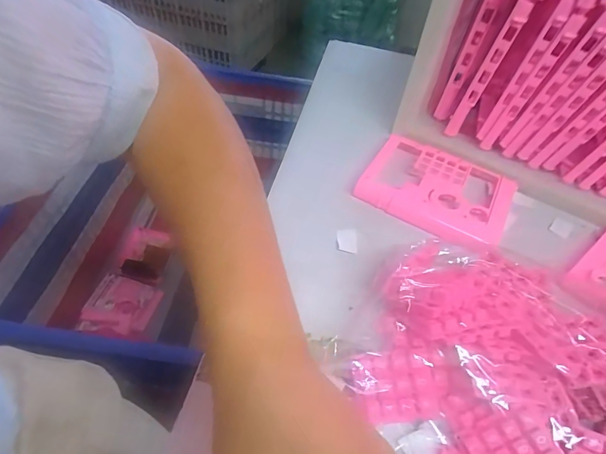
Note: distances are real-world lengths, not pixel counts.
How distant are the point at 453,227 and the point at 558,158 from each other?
6.78 inches

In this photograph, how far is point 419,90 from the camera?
0.520 meters

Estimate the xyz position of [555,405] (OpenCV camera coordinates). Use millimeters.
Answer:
(186, 132, 288)

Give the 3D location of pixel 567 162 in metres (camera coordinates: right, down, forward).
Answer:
(0.313, -0.076, 0.461)

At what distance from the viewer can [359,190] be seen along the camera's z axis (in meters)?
0.448

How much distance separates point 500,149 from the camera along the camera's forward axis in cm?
48.6

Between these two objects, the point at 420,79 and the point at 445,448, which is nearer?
the point at 445,448

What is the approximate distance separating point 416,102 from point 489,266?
26.9 centimetres

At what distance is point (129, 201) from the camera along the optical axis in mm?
1183

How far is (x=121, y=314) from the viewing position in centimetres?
98.8

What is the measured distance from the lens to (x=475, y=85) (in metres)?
0.457

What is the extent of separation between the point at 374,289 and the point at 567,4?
0.324 meters

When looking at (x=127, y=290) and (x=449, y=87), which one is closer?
(x=449, y=87)

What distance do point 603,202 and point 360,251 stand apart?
30.3cm

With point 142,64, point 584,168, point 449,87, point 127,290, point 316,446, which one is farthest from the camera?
point 127,290

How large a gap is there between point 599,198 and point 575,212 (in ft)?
0.105

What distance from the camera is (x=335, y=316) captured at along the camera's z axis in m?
0.346

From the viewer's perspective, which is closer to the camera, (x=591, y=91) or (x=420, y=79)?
(x=591, y=91)

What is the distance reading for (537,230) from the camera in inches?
17.56

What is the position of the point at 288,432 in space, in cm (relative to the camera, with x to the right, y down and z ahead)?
(-0.6, 8.4, 16.0)

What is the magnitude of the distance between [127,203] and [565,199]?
1.111 m

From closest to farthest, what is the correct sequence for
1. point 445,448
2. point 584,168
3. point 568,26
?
point 445,448, point 568,26, point 584,168

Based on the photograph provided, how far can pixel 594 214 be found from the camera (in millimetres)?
454
